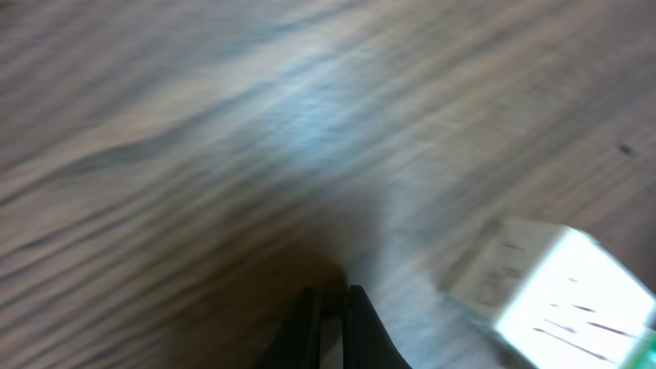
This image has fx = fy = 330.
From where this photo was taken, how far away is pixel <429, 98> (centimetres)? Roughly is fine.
~11cm
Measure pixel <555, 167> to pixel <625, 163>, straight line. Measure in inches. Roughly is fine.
~1in
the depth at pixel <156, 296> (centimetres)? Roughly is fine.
~9cm
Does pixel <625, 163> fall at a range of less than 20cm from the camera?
yep
